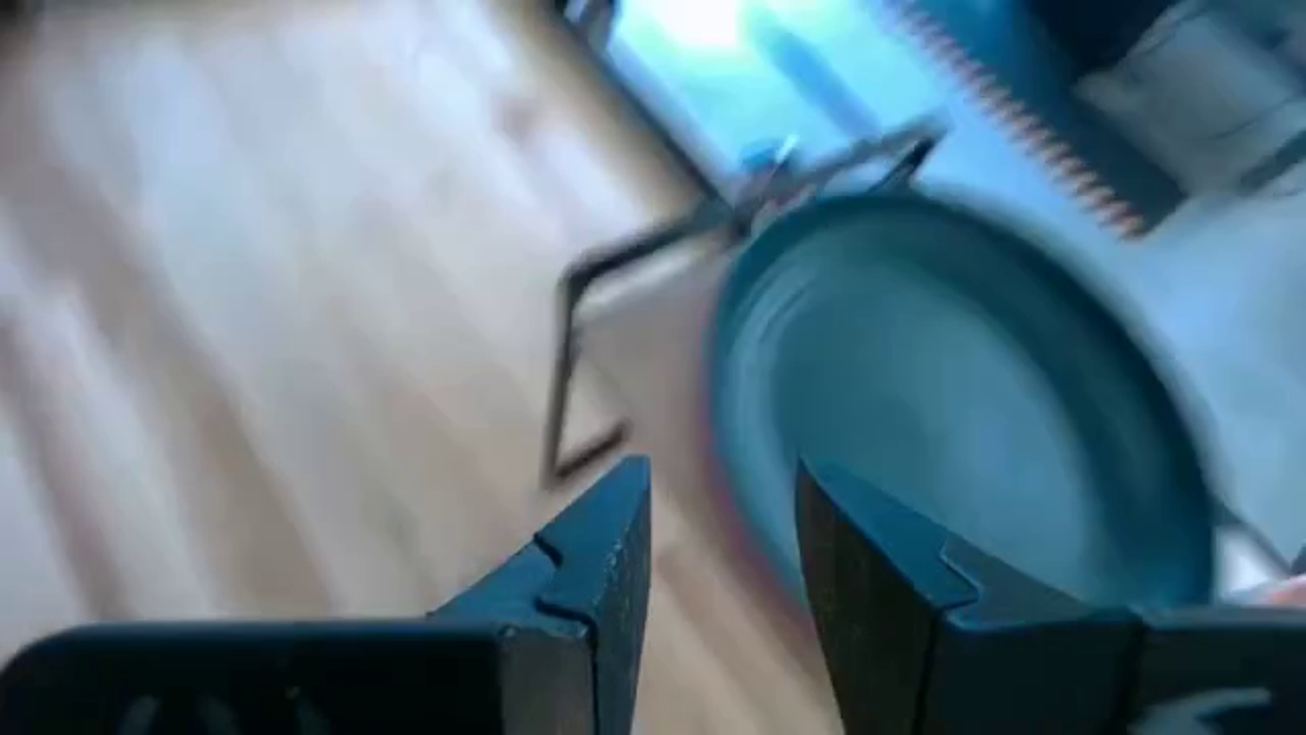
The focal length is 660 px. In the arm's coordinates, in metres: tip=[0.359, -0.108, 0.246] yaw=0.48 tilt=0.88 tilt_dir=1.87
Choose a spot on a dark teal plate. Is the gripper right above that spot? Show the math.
Dark teal plate: at (923, 358)
Spot straight below the gripper: (580, 648)
Offset right in the image ≈ 0.131 m
Offset up in the image ≈ 0.107 m
Image right, in the arm's axes = (cos(yaw), sin(yaw)) = (cos(0.48), sin(0.48)) = (0.887, 0.462)
Image up, in the arm's axes = (-sin(yaw), cos(yaw)) = (-0.462, 0.887)
Move = offset right × image right + offset up × image up = 0.131 × (0.887, 0.462) + 0.107 × (-0.462, 0.887) = (0.067, 0.155) m
Goal = tip + move = (0.359, -0.108) + (0.067, 0.155) = (0.426, 0.047) m
Length of the move = √(0.067² + 0.155²) = 0.169 m
Lined up (within 0.02 m)? 0.169 ≥ 0.02, so no
